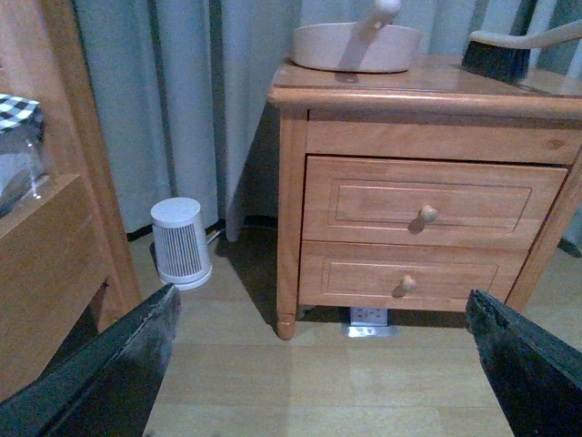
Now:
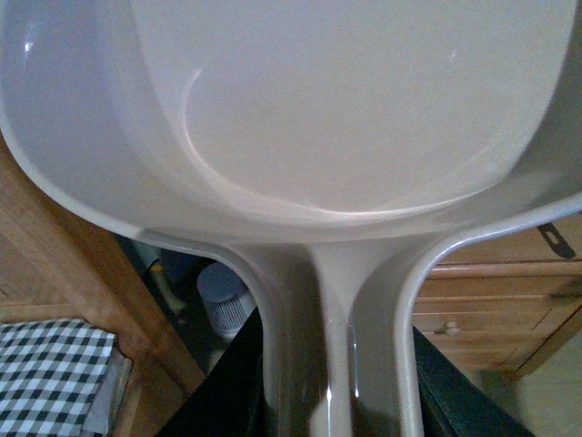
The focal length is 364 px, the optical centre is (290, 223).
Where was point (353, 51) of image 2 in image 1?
out of view
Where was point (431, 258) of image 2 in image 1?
moved
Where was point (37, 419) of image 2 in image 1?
out of view
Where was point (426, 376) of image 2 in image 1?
on the gripper
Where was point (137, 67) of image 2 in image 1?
out of view
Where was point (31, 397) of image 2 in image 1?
out of view
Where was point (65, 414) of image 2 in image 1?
out of view
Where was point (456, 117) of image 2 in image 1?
out of view
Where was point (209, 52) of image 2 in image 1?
out of view
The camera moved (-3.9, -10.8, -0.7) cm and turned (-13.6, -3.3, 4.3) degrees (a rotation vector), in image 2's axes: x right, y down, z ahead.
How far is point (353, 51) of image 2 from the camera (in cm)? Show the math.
Match in image 1: out of view, so can't triangulate
Depth ≈ 15.6 cm
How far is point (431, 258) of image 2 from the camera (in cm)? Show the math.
Match in image 1: it moved, so can't triangulate
Depth ≈ 7.1 cm
